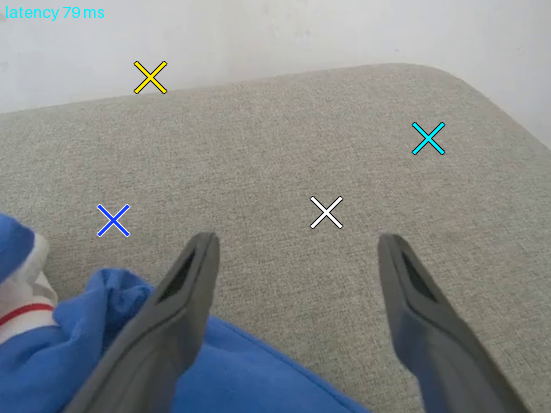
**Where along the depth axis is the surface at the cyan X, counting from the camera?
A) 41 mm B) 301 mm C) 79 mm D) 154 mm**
B)

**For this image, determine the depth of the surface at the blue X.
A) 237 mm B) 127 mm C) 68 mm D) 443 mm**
A)

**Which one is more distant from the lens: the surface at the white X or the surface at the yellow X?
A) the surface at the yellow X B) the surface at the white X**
A)

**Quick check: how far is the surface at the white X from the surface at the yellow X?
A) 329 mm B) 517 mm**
A)

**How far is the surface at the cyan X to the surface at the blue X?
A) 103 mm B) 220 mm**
B)

